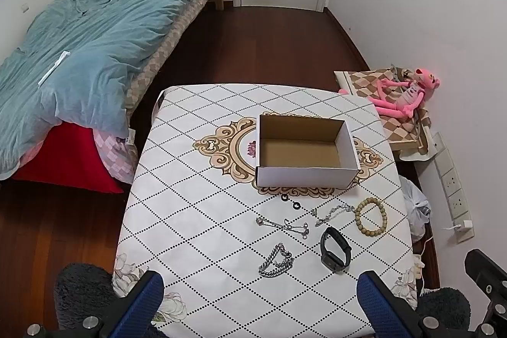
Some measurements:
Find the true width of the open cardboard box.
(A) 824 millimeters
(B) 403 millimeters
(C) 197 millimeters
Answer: C
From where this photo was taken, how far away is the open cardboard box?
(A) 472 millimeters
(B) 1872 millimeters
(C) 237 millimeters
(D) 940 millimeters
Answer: A
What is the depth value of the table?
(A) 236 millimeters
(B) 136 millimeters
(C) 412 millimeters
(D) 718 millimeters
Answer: C
